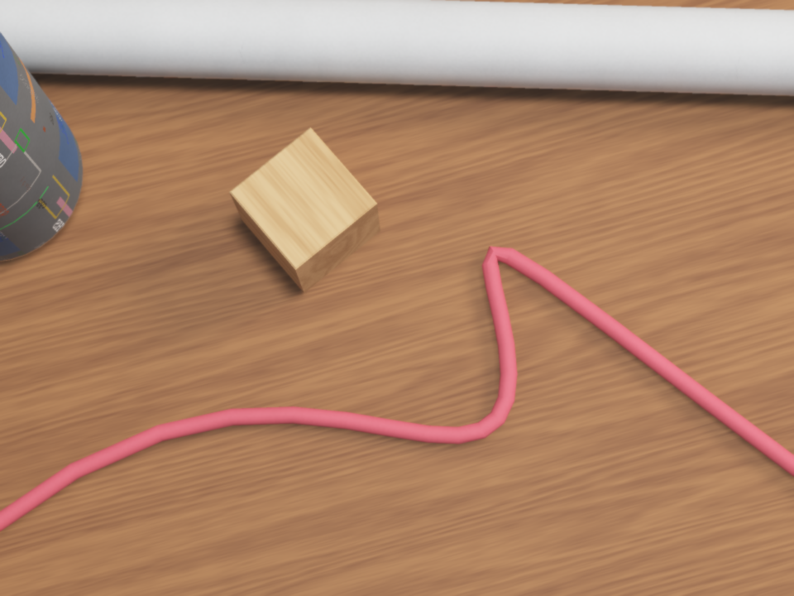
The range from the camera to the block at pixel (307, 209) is 0.400 m.
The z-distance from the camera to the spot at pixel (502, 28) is 0.415 m.
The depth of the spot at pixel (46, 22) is 0.418 m.
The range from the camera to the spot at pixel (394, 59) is 0.418 m.
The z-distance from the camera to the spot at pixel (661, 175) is 0.431 m.
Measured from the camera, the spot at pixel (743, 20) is 0.415 m away.
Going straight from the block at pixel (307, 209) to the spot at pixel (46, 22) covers 0.097 m.
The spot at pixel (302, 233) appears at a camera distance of 0.398 m.
